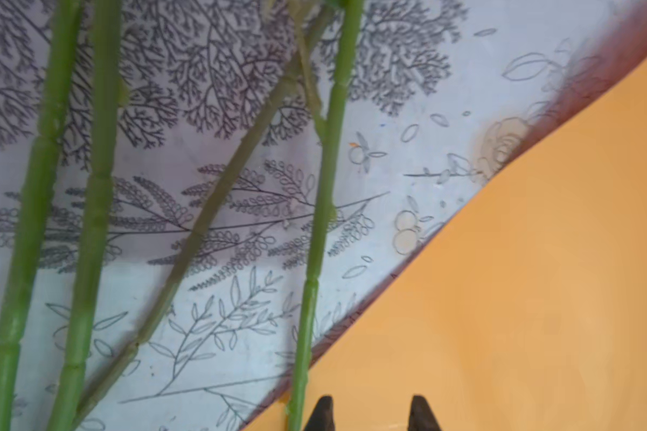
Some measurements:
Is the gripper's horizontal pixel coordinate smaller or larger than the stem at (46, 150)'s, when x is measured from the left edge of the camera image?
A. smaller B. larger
B
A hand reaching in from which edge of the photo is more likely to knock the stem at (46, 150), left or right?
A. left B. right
A
